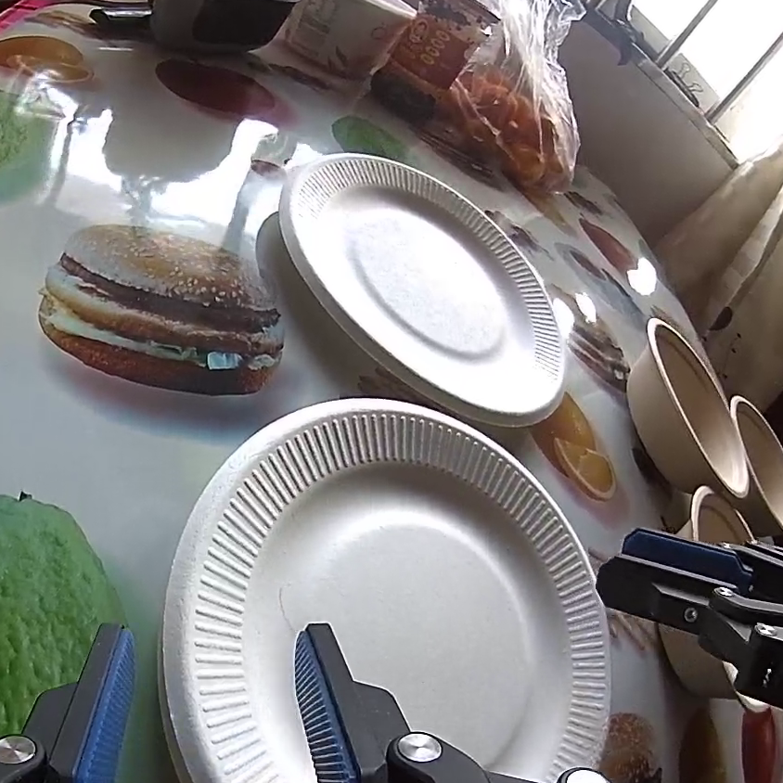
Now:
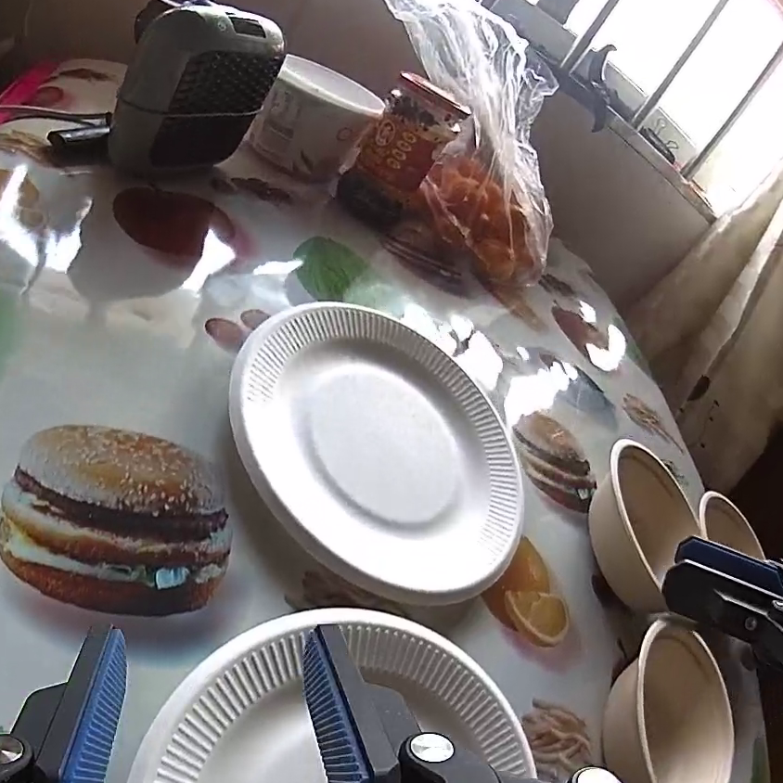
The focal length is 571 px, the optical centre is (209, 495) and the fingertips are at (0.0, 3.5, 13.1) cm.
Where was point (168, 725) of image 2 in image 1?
[212, 511]
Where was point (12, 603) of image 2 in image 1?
[52, 371]
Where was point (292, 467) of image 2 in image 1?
[344, 282]
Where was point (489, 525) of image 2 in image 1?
[536, 368]
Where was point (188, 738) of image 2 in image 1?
[235, 527]
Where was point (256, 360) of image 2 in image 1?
[304, 187]
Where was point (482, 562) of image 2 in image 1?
[532, 399]
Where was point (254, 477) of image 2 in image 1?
[307, 279]
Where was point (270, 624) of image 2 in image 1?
[325, 405]
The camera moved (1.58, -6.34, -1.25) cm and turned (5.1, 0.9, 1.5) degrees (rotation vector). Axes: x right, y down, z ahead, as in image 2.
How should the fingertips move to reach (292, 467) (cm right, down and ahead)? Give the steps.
Same point in image 1: (344, 282)
Lens distortion: too large to triangulate
Depth by eye ≈ 25.6 cm
Right of the camera = (x - centre x) * depth / focal length = (292 - 209) * 25.6 / 571 = 3.7 cm
Down from the camera = (y - centre y) * depth / focal length = (467 - 495) * 25.6 / 571 = -1.3 cm
Offset = (right, down, depth) - fingertips = (3.7, -1.3, 25.6) - (0.0, 3.5, 13.1) = (3.7, -4.8, 12.5) cm
If I closed now, would that point be between the fingertips? no
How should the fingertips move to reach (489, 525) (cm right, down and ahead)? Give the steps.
Same point in image 1: (536, 368)
Lens distortion: too large to triangulate
Depth by eye ≈ 27.7 cm
Right of the camera ≈ 14.8 cm
Down from the camera ≈ 1.6 cm
Offset = (right, down, depth) - fingertips = (14.8, 1.6, 27.7) - (0.0, 3.5, 13.1) = (14.8, -1.9, 14.6) cm
If I closed now, would that point be between the fingertips? no
